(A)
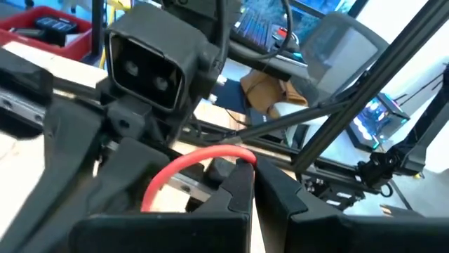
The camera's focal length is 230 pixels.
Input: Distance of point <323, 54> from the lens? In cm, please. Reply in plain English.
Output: 116.8 centimeters.
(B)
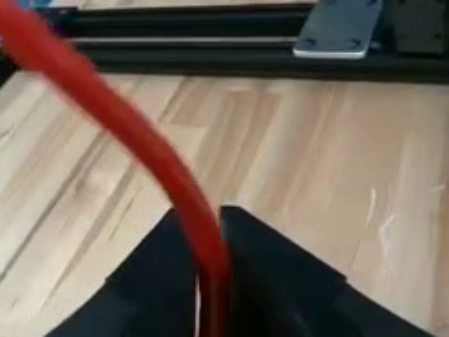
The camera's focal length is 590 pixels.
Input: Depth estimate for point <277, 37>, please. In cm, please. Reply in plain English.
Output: Point <277, 37> sits about 46.4 centimeters away.
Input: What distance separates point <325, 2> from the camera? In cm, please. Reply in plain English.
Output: I'd estimate 45.8 centimeters.
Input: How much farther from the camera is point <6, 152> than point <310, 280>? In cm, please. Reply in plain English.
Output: It's 37.4 centimeters farther away.
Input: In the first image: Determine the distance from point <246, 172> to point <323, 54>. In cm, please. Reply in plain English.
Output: roughly 125.6 centimeters
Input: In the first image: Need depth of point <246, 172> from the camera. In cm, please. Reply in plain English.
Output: Maybe 8.5 centimeters.
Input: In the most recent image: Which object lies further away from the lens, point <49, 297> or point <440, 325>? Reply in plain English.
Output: Farther: point <49, 297>
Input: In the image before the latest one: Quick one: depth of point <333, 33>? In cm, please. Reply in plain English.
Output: The depth is 115.5 centimeters.
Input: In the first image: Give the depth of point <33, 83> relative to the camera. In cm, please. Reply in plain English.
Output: 13.0 centimeters from the camera.
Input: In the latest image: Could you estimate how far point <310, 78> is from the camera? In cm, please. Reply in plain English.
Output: It's 43.1 centimeters away.
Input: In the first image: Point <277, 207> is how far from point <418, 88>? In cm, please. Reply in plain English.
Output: About 327.3 centimeters, straight-line.
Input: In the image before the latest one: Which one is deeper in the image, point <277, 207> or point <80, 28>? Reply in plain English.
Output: Farther: point <80, 28>
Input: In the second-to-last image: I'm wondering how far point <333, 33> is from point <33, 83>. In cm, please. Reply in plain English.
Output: They're about 130.2 centimeters apart.
